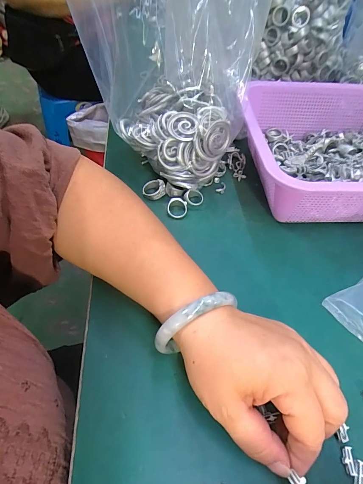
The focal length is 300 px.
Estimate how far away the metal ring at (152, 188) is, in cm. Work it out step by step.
Endpoints: (142, 189), (165, 189)
Actual span ≈ 2.9 cm
Apparent span = 165 − 142 = 23 px
Distance = focal length × actual span ÷ apparent span = 300 × 2.9 ÷ 23 = 37.8 cm
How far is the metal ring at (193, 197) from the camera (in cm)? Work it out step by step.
Endpoints: (183, 197), (203, 197)
Actual span ≈ 2.4 cm
Apparent span = 203 − 183 = 20 px
Distance = focal length × actual span ÷ apparent span = 300 × 2.4 ÷ 20 = 36.0 cm
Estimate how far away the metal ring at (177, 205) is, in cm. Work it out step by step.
Endpoints: (177, 197), (177, 219)
Actual span ≈ 2.6 cm
Apparent span = 219 − 197 = 22 px
Distance = focal length × actual span ÷ apparent span = 300 × 2.6 ÷ 22 = 35.5 cm
